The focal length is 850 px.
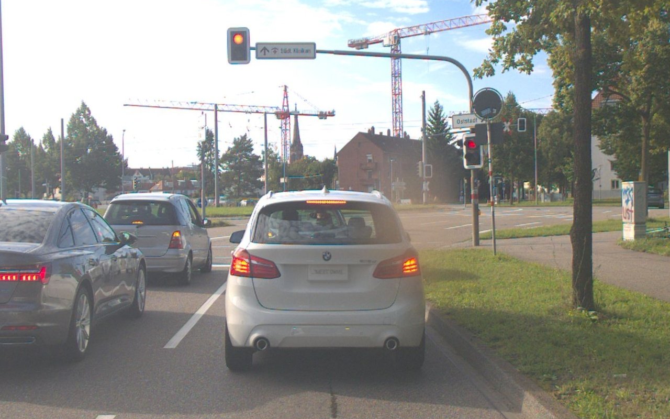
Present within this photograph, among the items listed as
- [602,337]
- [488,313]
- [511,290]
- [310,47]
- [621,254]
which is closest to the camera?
[602,337]

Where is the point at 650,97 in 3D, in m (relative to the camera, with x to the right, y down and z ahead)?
(12.67, -4.27, 34.17)

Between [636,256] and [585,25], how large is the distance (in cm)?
958

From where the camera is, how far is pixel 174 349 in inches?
336

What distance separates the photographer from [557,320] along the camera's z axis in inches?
353

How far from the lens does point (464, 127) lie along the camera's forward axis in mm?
25037

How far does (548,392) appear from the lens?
6134 mm

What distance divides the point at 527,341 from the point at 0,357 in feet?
15.1

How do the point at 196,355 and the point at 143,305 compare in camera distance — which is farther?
the point at 143,305

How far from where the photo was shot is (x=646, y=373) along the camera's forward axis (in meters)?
6.46

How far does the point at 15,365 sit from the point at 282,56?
1842 cm

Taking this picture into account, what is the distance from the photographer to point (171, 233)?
14.4 metres

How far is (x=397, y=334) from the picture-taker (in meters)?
6.94

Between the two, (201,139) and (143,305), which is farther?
(201,139)

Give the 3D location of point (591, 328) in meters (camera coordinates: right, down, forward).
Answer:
(2.59, 1.14, 8.60)

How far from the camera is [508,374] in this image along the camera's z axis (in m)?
6.86

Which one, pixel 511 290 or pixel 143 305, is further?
pixel 511 290

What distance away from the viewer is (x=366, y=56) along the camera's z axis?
24.8 meters

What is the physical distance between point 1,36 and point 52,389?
23.4 metres

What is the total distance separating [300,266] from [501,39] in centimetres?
508

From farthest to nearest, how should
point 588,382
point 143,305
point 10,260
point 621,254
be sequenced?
1. point 621,254
2. point 143,305
3. point 10,260
4. point 588,382

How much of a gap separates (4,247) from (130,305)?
418cm

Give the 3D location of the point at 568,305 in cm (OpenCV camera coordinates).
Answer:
(257, 101, 938)
